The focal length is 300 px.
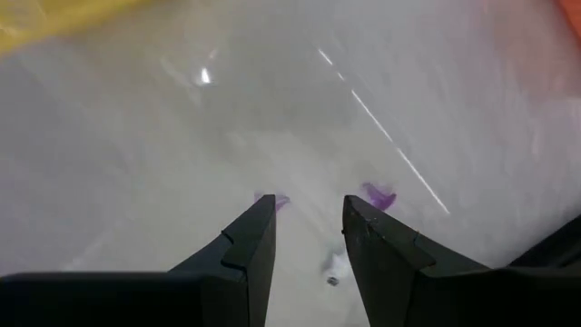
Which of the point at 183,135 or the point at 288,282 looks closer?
the point at 183,135

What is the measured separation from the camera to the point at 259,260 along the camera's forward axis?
69 millimetres

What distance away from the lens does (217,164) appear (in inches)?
8.02

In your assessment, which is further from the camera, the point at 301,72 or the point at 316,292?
the point at 316,292

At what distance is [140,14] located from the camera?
0.566 ft

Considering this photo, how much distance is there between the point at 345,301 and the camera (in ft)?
0.817

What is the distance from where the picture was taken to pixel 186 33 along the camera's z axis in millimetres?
177

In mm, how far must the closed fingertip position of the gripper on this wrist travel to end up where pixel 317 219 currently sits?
116

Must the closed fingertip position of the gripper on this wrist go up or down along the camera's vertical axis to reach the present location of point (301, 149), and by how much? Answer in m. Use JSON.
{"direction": "up", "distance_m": 0.028}

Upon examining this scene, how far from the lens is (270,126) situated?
19.8 centimetres

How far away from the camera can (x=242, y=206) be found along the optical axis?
215mm

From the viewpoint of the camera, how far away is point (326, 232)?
22.6 cm

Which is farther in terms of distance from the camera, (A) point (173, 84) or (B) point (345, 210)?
(A) point (173, 84)

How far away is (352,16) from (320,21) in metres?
0.020

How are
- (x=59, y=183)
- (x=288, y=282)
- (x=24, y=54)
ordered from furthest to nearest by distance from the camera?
(x=288, y=282)
(x=59, y=183)
(x=24, y=54)

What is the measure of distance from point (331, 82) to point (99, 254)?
211 millimetres

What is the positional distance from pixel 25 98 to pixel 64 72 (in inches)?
1.20

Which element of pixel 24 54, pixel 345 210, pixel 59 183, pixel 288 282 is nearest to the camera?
pixel 345 210

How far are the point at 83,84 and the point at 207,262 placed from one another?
17.9 cm

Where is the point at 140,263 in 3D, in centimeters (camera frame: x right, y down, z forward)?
(-11.3, 7.7, 22.4)

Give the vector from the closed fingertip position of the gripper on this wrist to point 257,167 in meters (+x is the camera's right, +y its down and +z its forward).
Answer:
(-0.032, -0.015, 0.097)

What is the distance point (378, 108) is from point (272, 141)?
74mm

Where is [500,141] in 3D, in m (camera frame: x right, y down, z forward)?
(0.154, -0.016, 0.212)

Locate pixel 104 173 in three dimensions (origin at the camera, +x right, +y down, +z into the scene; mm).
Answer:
(-126, 7, 200)

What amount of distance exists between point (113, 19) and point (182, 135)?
78 millimetres

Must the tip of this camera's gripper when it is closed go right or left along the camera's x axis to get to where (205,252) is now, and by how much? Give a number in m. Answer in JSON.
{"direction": "left", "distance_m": 0.029}

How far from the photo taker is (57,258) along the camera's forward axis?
0.219m
